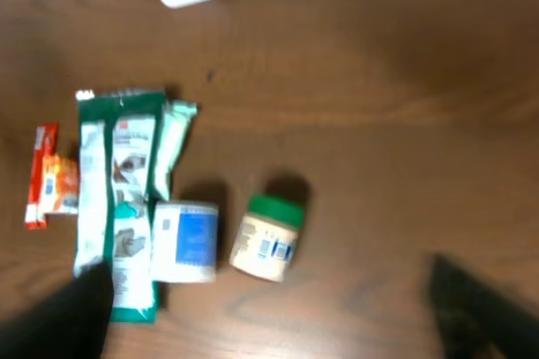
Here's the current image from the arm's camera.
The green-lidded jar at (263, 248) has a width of 6.1 centimeters.
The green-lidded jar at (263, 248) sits 39.3 centimeters from the camera.
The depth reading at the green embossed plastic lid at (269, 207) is 40.3 centimeters.
